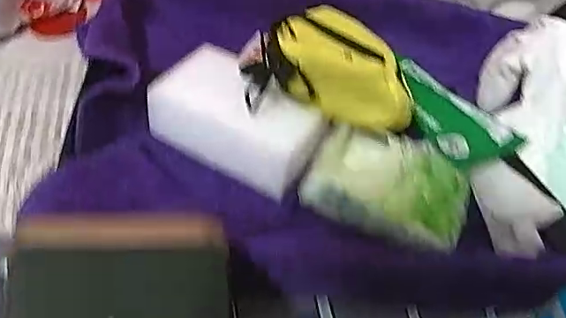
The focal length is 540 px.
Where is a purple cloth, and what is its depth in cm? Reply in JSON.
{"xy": [162, 7], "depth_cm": 31.9}
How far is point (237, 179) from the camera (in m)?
0.259
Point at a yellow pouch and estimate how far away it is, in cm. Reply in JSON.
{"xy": [325, 58], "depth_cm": 23.0}
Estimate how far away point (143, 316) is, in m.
0.163
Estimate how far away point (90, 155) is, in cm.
23.2
